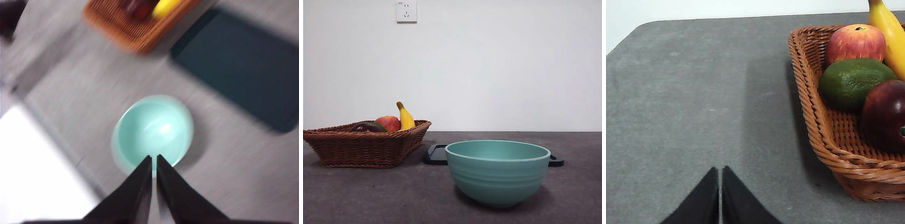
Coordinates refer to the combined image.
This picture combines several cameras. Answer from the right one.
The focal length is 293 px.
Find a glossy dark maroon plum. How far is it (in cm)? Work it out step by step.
Location: (893, 114)
Edges: (891, 80), (891, 151)
Size in the image = 151 − 80 = 71 px
Real size ≈ 6.5 cm
Depth = focal length × real size / size in the image = 293 × 6.5 / 71 = 26.8 cm
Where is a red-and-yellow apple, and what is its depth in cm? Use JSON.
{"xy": [856, 43], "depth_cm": 34.6}
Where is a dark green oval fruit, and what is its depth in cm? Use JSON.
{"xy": [852, 81], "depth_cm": 30.7}
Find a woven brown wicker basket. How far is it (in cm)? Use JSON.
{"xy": [832, 144], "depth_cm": 21.8}
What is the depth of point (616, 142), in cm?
33.4
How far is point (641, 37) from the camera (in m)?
0.651
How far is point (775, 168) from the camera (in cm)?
28.4
